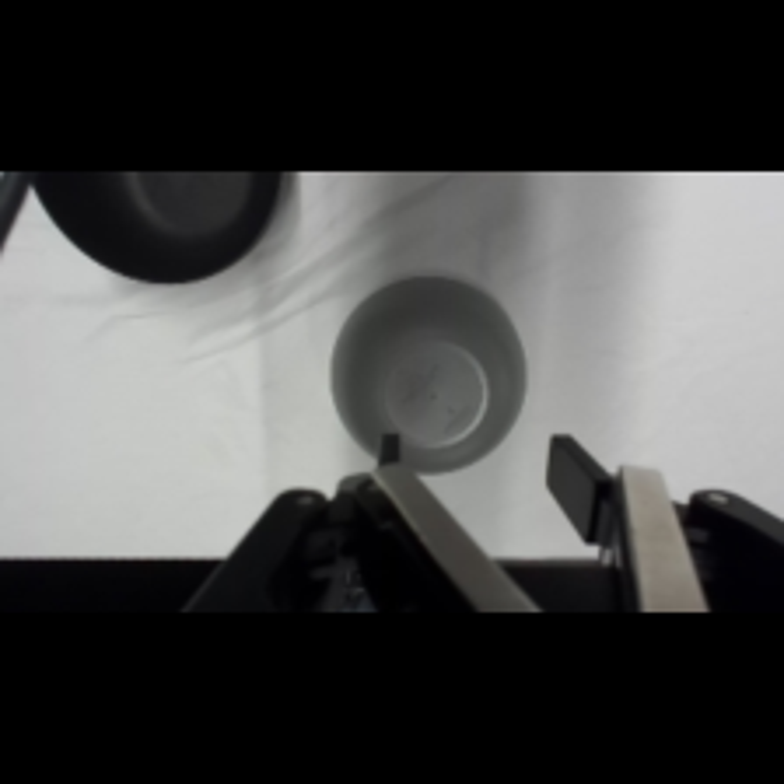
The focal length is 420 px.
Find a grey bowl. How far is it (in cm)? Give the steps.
Pixel: (435, 362)
Edges: (428, 278), (428, 470)
Size in the image = 470 − 278 = 192 px
Real size ≈ 16.3 cm
Distance from the camera = focal length × real size / size in the image = 420 × 16.3 / 192 = 35.7 cm
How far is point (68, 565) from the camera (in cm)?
42.8
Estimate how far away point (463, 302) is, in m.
0.357
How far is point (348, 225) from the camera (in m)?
0.352
